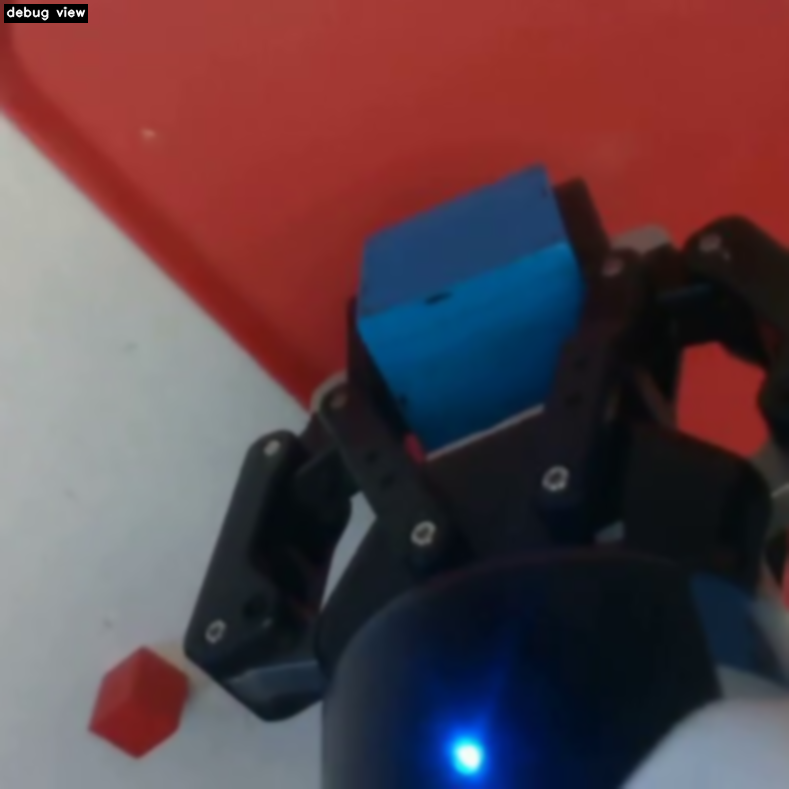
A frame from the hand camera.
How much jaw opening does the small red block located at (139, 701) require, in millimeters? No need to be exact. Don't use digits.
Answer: forty millimetres
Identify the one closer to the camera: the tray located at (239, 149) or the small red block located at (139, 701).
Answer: the tray
